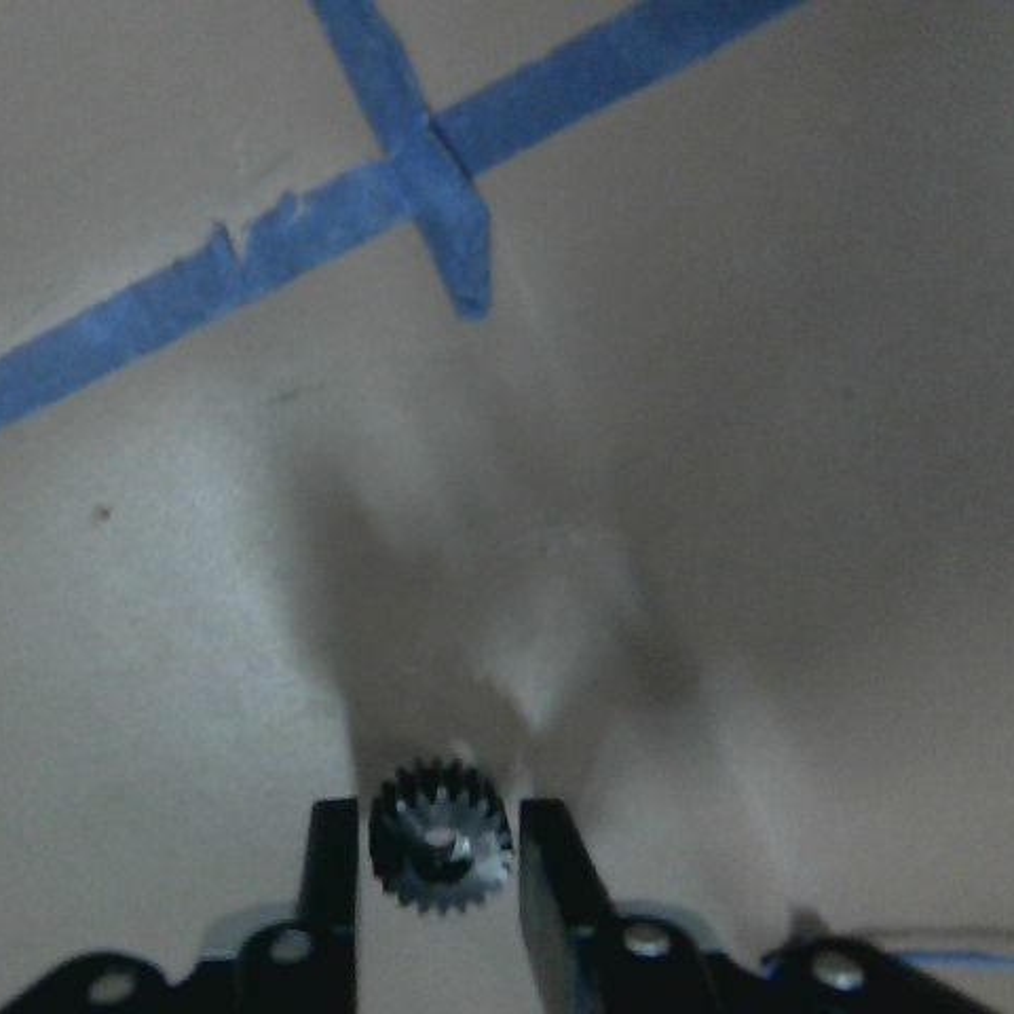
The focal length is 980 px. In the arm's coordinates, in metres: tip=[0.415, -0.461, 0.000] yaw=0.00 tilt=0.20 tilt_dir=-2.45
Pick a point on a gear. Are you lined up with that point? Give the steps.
Gear: at (438, 818)
Where the gripper would land: (440, 867)
Offset right in the picture ≈ 0.000 m
Offset up in the picture ≈ 0.013 m
Picture right, in the arm's axes = (cos(yaw), sin(yaw)) = (cos(0.00), sin(0.00)) = (1.000, 0.000)
Picture up, in the arm's axes = (-sin(yaw), cos(yaw)) = (0.000, 1.000)
Move = offset right × picture right + offset up × picture up = 0.000 × (1.000, 0.000) + 0.013 × (0.000, 1.000) = (0.000, 0.013) m
New position = tip + move = (0.415, -0.461) + (0.000, 0.013) = (0.415, -0.448) m
Distance to move = √(0.000² + 0.013²) = 0.013 m
Lined up (within 0.02 m)? 0.013 < 0.02, so yes
